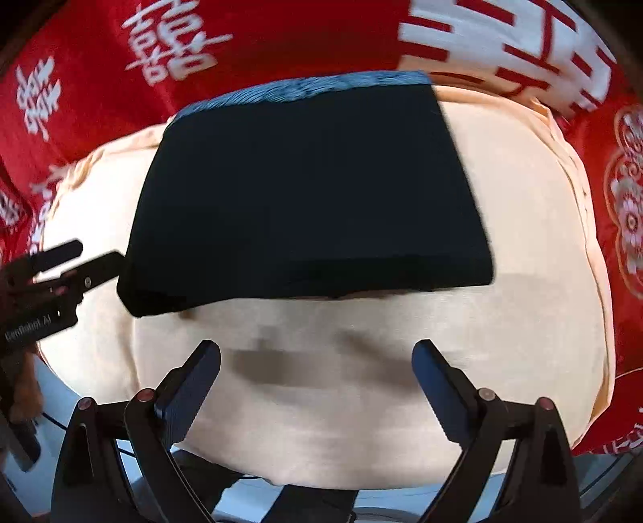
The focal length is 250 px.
- Which has the lower depth value, the point at (488, 301) or the point at (355, 256)?
- It's the point at (355, 256).
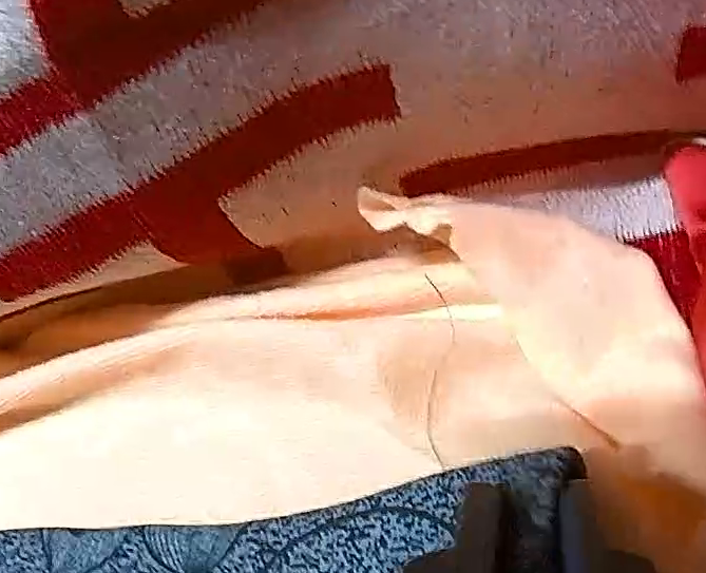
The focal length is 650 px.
- Which has the lower depth value, the point at (411, 157) or the point at (144, 89)?
- It's the point at (144, 89).
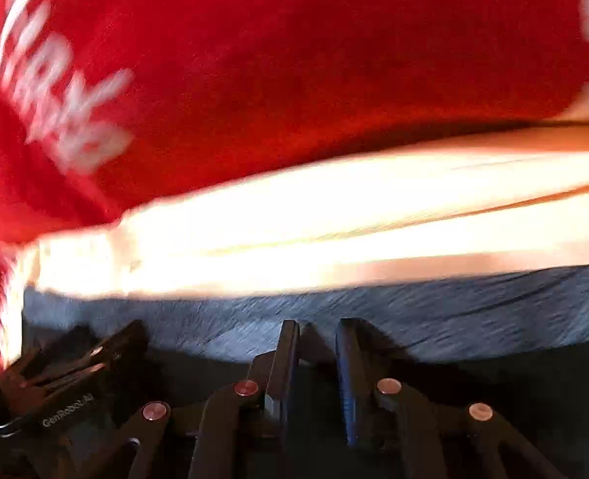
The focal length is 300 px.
- Which has the lower depth value, the point at (439, 93) or the point at (266, 420)?
- It's the point at (266, 420).
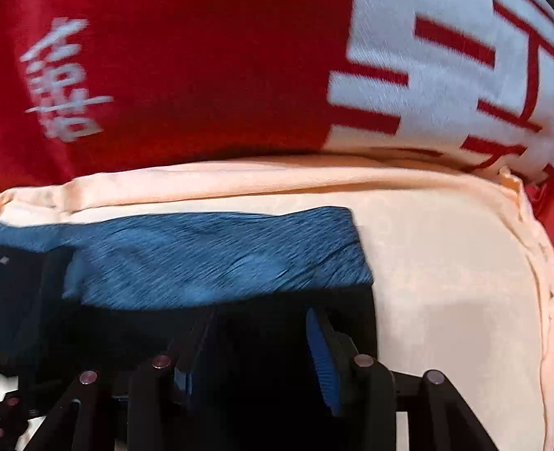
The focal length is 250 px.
- Which has the lower depth value, the point at (347, 346) or the point at (378, 438)?
- It's the point at (378, 438).
